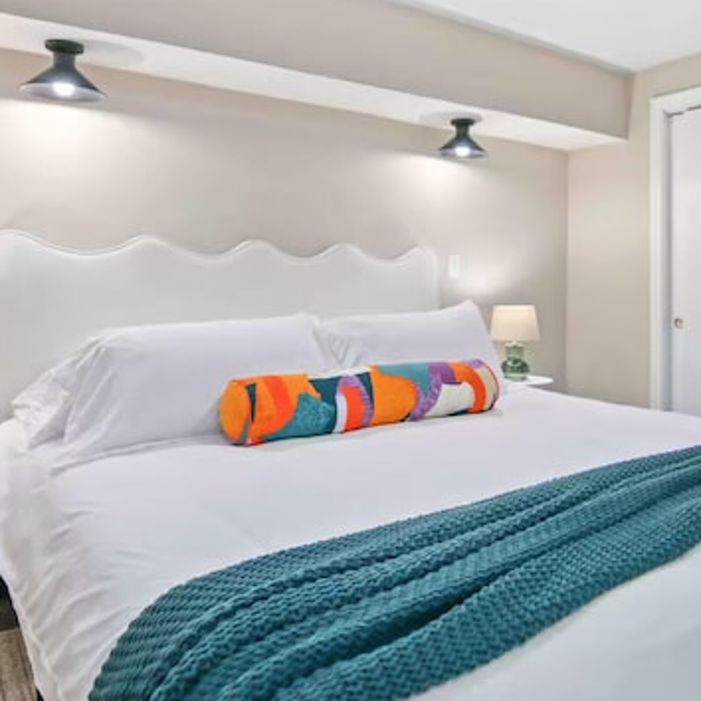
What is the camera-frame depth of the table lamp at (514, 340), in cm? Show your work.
Opposite edges: (514, 304), (514, 380)
Physical size parallel to the image plane: about 39.0 cm
Size in the image = 380 - 304 = 76 px
Focal length: about 690 px
Depth = focal length * physical size / size in the image = 690 * 39.0 / 76 = 354.1 cm
